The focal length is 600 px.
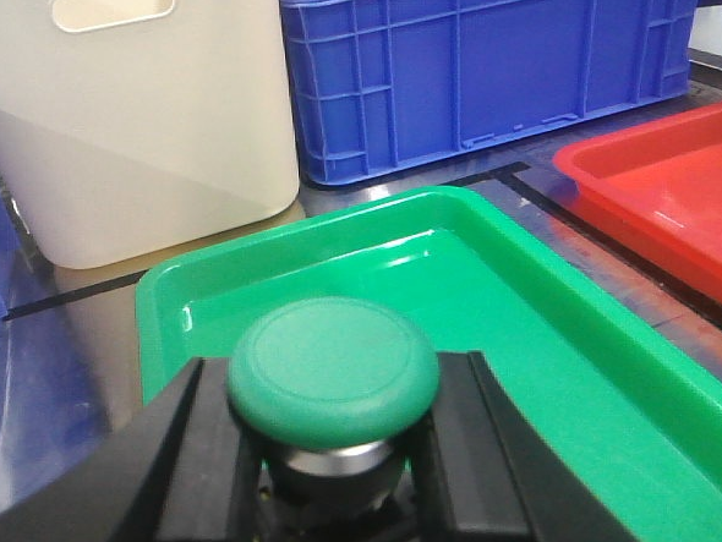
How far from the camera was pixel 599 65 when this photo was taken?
23.45 inches

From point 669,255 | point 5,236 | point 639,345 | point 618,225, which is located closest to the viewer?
point 639,345

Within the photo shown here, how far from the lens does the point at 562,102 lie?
603mm

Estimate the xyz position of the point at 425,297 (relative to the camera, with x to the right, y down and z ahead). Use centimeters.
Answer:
(4.4, 1.8, 41.6)

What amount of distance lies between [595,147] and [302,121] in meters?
0.253

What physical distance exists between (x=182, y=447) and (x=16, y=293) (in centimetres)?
45.0

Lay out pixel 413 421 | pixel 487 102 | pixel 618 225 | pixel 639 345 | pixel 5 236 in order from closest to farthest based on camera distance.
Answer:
1. pixel 413 421
2. pixel 639 345
3. pixel 618 225
4. pixel 5 236
5. pixel 487 102

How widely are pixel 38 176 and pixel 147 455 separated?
1.360ft

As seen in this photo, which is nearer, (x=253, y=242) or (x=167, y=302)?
(x=167, y=302)

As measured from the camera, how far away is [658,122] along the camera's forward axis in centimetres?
53.3

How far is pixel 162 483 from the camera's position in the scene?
3.39 inches

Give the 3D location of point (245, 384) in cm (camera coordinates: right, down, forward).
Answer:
(-2.0, 2.0, 10.4)

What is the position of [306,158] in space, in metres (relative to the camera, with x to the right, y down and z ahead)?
(-0.052, -0.107, 0.570)

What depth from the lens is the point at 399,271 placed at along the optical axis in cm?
44.4

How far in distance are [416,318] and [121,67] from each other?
0.266m

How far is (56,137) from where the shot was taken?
41.9 cm

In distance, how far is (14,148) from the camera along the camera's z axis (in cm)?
41.8

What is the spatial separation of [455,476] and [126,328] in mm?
382

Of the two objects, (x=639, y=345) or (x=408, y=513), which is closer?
(x=408, y=513)

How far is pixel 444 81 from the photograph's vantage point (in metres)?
0.544

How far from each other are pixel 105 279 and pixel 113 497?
1.446 feet

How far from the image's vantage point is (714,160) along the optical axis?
0.530 metres

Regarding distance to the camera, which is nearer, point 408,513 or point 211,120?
point 408,513
